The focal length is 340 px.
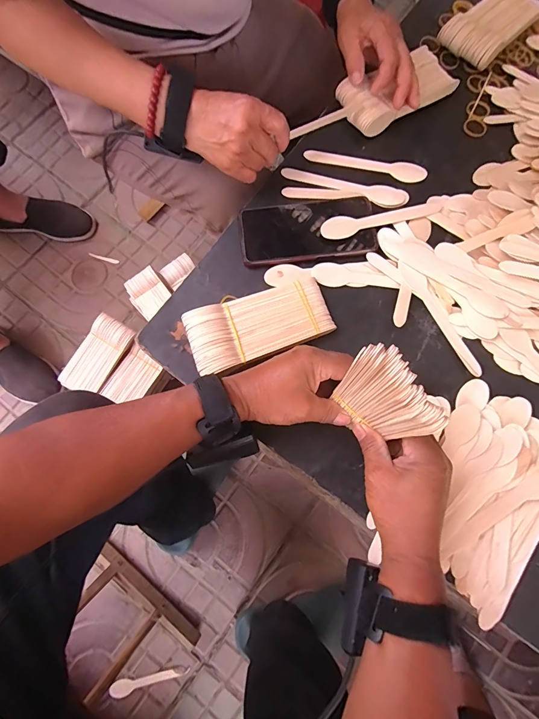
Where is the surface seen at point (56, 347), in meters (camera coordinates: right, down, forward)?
(-0.542, -0.030, 0.877)

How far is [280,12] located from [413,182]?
34.5 cm

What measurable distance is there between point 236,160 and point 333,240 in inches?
5.59

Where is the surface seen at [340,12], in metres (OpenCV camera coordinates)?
(0.092, -0.447, 0.443)

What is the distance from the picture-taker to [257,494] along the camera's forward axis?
769mm

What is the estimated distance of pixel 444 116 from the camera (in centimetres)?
48.1

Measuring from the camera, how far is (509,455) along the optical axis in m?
0.350

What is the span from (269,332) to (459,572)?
0.994 ft

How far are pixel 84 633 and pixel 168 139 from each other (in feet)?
3.057

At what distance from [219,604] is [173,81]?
892 millimetres

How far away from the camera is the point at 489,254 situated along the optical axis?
40.9 cm

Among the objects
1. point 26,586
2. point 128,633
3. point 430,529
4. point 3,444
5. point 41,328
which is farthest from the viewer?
point 41,328

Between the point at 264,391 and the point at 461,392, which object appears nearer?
the point at 264,391

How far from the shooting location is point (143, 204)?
92.7cm

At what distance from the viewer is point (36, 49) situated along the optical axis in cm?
32.9

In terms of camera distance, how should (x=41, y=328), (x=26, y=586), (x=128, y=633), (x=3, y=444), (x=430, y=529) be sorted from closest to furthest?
(x=3, y=444)
(x=430, y=529)
(x=26, y=586)
(x=128, y=633)
(x=41, y=328)

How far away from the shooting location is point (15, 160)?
101.7 cm

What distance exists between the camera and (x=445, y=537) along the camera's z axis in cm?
34.1

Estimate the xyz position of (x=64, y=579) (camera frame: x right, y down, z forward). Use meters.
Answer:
(-0.234, 0.250, 0.391)

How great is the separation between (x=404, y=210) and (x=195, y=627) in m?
0.870

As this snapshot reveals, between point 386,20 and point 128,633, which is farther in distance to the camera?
point 128,633

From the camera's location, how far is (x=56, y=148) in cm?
104.1

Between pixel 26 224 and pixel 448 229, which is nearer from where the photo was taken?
pixel 448 229
